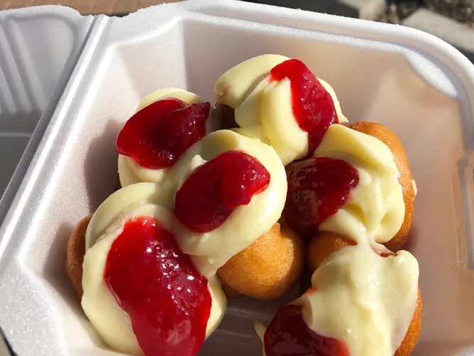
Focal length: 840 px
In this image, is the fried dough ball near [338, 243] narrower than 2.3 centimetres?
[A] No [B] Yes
A
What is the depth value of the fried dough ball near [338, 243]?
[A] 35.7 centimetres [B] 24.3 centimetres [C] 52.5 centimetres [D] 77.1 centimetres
B
